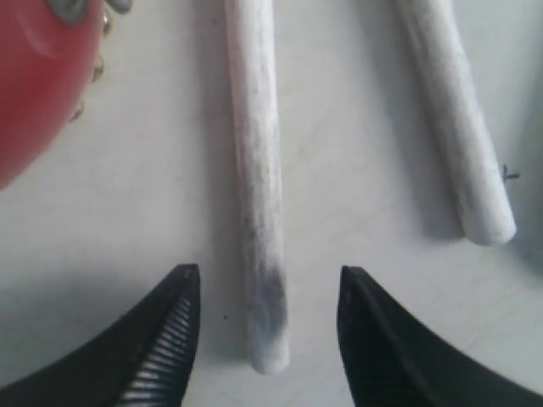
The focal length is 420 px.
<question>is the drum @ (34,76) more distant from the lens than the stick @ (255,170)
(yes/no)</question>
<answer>no</answer>
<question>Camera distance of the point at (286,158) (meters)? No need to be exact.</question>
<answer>0.14 meters</answer>
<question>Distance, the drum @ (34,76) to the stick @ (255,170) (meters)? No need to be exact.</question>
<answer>0.07 meters</answer>
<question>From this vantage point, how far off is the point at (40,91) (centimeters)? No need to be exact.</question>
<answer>8 centimeters</answer>
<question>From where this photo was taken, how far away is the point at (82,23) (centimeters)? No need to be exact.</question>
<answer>9 centimeters</answer>
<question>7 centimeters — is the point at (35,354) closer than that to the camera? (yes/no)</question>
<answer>no</answer>
